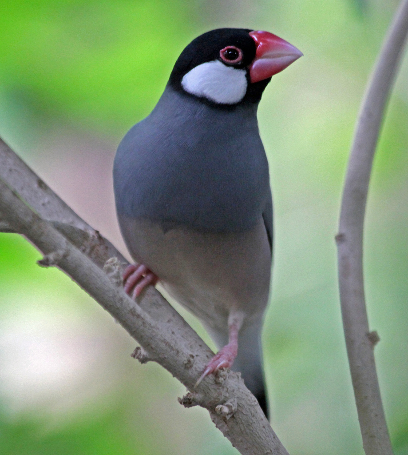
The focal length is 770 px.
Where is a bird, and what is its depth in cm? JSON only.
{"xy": [206, 194], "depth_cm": 23.0}
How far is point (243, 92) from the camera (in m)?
0.244
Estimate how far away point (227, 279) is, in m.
0.248
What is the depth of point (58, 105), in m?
0.313
